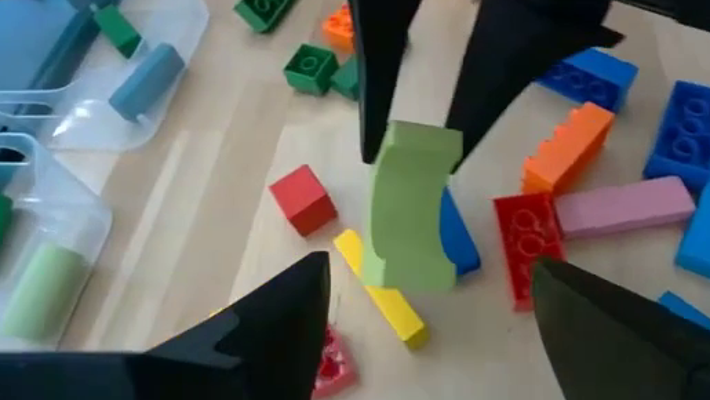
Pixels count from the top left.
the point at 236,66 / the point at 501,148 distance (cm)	24.7
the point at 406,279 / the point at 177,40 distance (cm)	36.9
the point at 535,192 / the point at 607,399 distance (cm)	21.3
